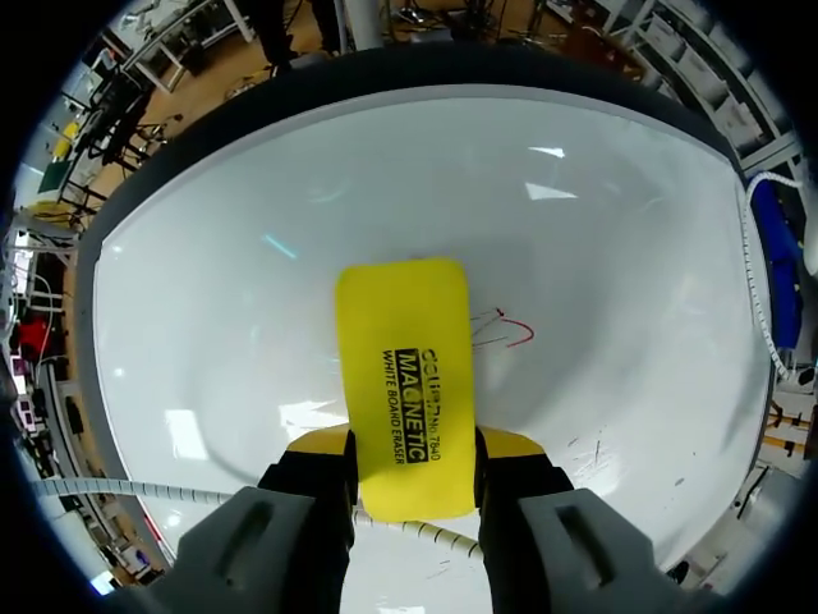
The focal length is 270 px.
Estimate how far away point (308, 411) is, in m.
0.122
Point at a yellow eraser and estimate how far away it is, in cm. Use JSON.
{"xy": [401, 312], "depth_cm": 9.7}
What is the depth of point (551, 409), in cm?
11.9
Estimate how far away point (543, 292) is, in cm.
12.2
